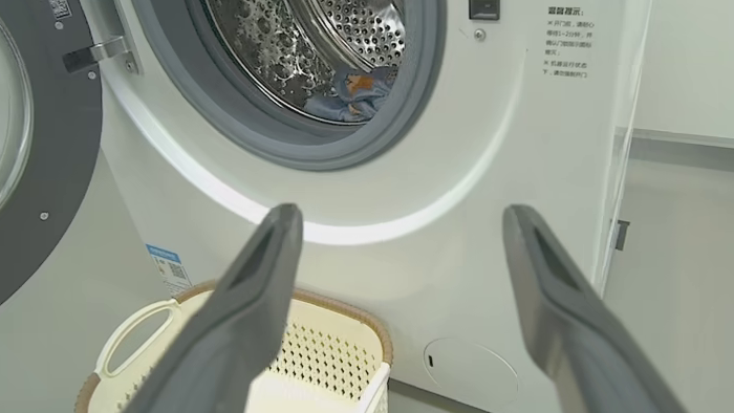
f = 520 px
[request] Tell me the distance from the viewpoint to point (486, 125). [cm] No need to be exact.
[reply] approx. 38 cm
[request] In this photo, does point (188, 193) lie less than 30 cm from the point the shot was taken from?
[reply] no
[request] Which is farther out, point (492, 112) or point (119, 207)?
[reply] point (119, 207)
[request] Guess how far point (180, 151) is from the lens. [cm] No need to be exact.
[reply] approx. 58 cm
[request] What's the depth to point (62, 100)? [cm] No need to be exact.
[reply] approx. 47 cm
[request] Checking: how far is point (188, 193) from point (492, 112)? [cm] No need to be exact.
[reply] approx. 37 cm
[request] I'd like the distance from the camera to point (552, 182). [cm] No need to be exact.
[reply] approx. 36 cm
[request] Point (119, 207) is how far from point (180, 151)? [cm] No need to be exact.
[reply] approx. 56 cm
